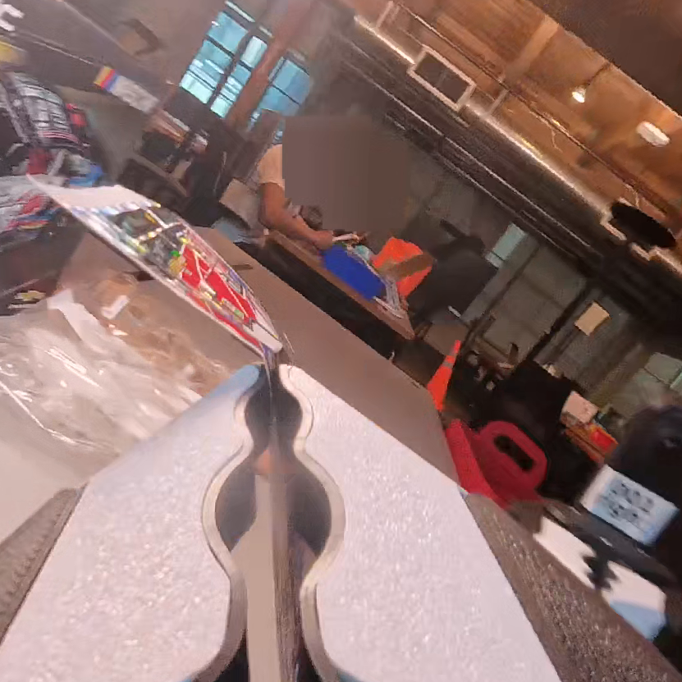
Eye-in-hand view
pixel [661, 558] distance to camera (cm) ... 121
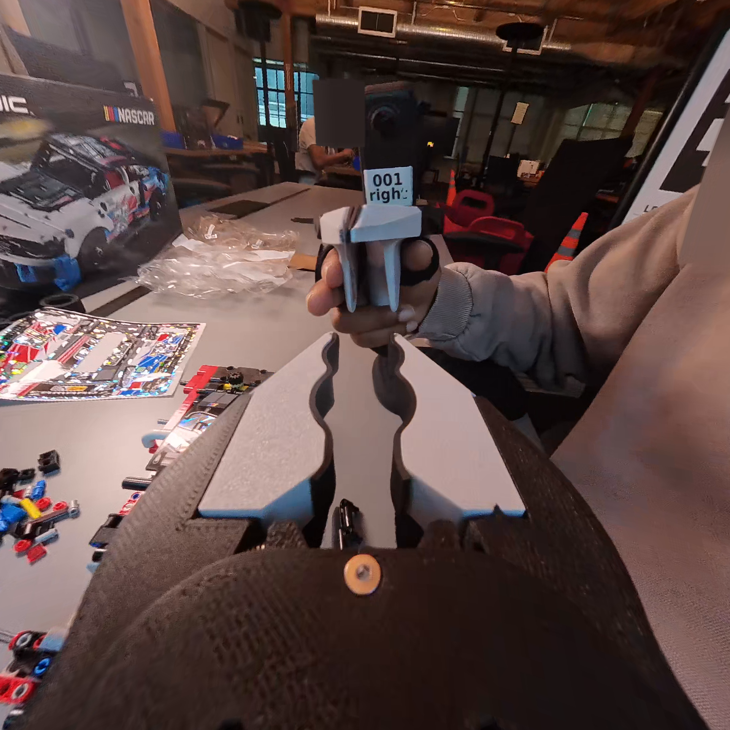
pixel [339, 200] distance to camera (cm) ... 126
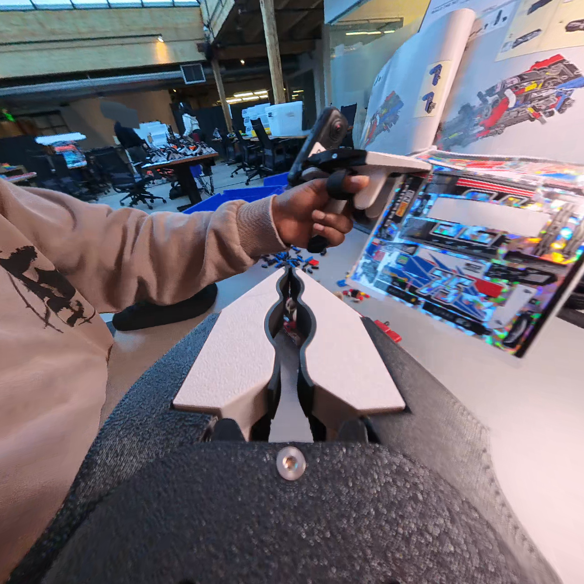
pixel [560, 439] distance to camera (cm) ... 22
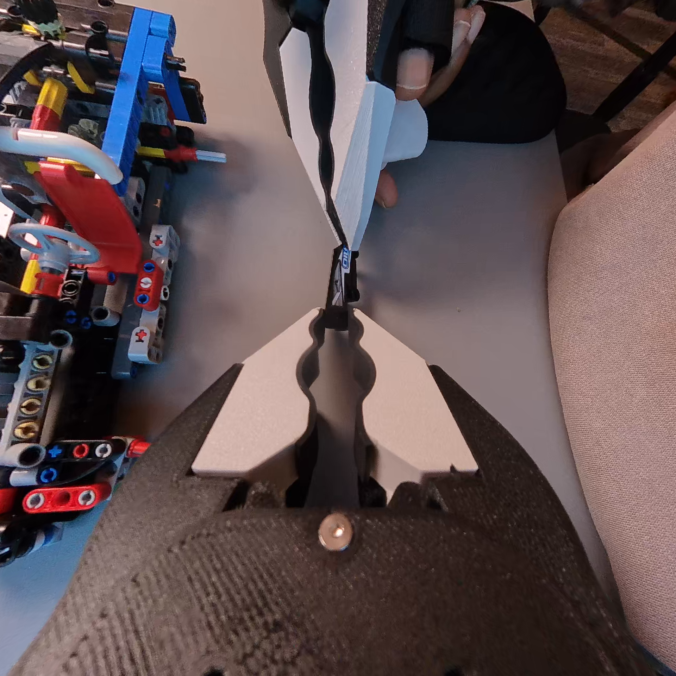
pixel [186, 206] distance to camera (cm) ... 17
